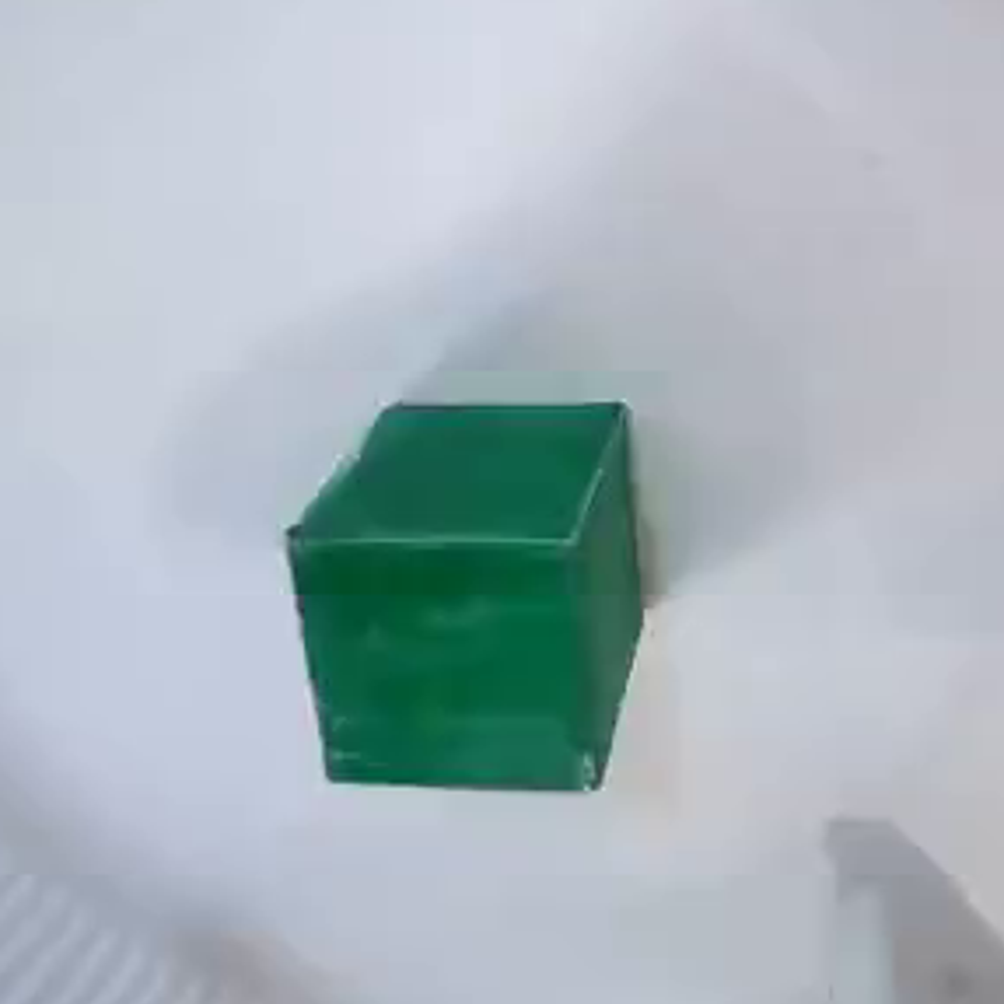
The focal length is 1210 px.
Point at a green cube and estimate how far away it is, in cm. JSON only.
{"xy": [467, 589], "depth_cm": 8.9}
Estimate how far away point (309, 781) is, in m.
0.134
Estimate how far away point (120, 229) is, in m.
0.109
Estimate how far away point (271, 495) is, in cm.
11.9
